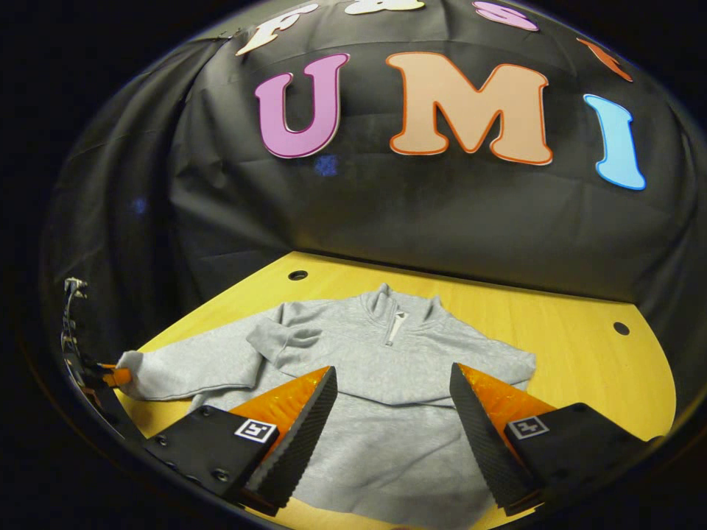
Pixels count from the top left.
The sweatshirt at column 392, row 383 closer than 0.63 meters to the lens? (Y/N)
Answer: Y
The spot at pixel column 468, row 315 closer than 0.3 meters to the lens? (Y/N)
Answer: N
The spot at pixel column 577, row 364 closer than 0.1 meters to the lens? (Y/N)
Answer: N
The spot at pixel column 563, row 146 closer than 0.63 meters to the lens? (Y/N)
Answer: Y
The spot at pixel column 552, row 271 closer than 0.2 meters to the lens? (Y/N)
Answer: N
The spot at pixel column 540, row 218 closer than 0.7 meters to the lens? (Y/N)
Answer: Y
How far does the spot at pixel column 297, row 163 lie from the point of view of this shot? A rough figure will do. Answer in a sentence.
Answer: From the viewpoint of this photo, the spot at pixel column 297, row 163 is 0.56 meters away.
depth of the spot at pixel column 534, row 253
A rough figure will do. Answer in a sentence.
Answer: The camera sees the spot at pixel column 534, row 253 at a depth of 0.42 meters.
